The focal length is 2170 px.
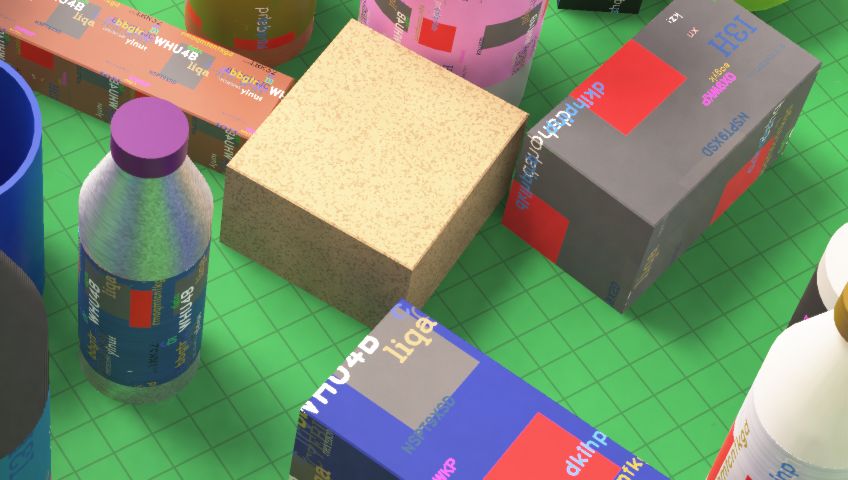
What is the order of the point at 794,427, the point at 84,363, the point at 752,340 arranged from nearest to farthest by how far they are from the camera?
the point at 794,427
the point at 84,363
the point at 752,340

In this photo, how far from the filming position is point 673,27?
3.361 feet

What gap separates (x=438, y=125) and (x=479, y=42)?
45mm

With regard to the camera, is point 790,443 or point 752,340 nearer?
point 790,443

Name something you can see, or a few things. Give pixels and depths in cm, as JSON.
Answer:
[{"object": "box", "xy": [657, 145], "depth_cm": 98.2}]

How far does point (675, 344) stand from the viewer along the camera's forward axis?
39.71 inches

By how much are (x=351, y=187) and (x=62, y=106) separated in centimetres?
16.8

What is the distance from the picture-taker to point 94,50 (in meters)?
1.017

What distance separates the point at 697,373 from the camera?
1.001m

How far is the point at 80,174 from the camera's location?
1020 millimetres

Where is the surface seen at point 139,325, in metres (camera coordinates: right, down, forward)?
(-0.118, 0.036, 0.900)

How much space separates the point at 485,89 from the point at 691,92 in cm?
9.9

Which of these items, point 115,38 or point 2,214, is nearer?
point 2,214

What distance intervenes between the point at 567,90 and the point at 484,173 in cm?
13.0

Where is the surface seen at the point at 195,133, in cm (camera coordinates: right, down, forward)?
(-10.7, -5.0, 101.4)

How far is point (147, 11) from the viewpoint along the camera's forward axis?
1.082 metres

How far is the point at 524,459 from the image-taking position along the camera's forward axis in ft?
2.905

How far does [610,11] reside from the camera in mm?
1121
